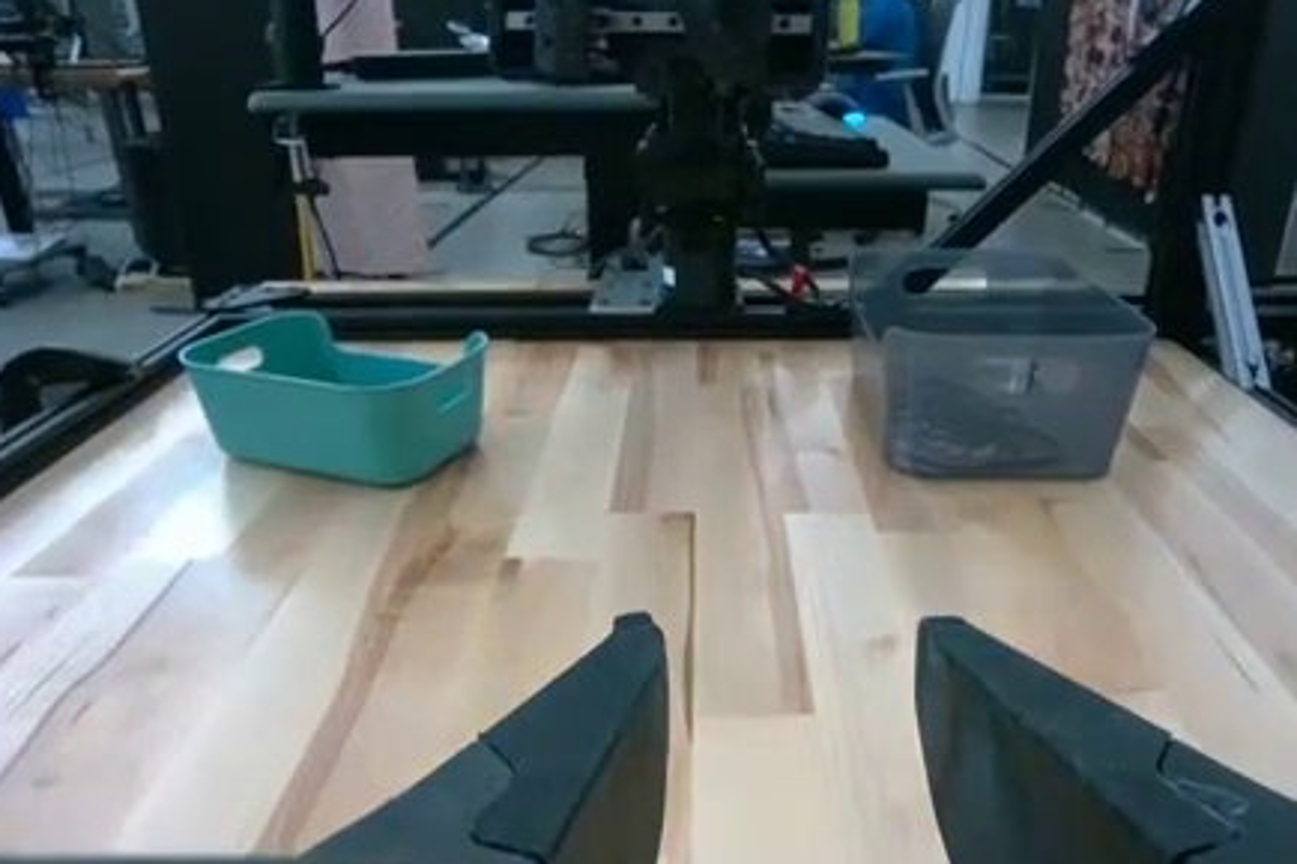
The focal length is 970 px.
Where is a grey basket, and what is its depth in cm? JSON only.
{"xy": [1002, 357], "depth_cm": 48.1}
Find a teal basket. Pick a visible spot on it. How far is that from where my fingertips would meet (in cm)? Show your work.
Where the fingertips would meet: at (797, 657), depth ≈ 11.0 cm
Teal basket: at (318, 408), depth ≈ 48.6 cm
Forward = object depth - fingertip depth = 48.6 - 11.0 = 37.6 cm
Right of the fingertips ≈ -20.6 cm
Down from the fingertips ≈ -5.9 cm
Total distance = √(forward² + right² + down²) = √(37.6² + (-20.6)² + (-5.9)²) = 43.3 cm
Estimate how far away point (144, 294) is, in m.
4.036
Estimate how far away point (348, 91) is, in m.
1.038
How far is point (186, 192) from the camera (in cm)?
344.9
